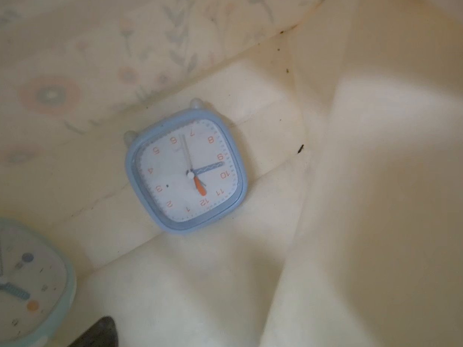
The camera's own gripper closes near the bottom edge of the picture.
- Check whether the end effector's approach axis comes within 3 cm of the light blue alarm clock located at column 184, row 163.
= no
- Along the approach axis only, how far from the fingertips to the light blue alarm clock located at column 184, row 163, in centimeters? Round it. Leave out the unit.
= 19
